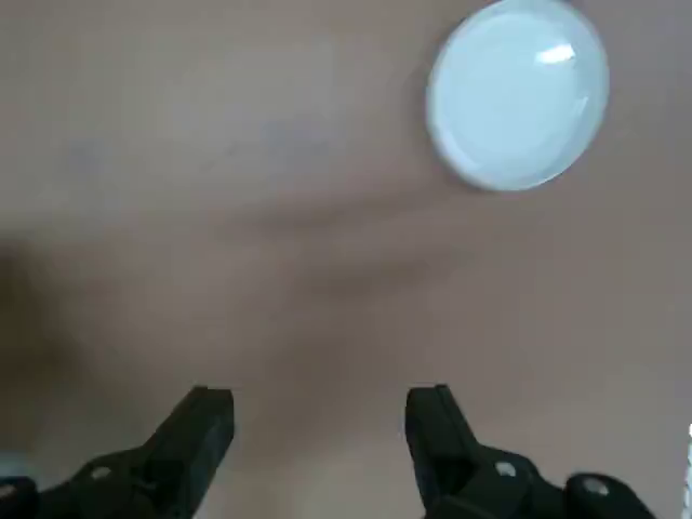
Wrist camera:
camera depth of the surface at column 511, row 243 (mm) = 483
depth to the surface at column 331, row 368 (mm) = 505
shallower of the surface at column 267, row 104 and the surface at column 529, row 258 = surface at column 267, row 104
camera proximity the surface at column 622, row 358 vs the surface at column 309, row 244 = surface at column 309, row 244
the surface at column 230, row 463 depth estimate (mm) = 528
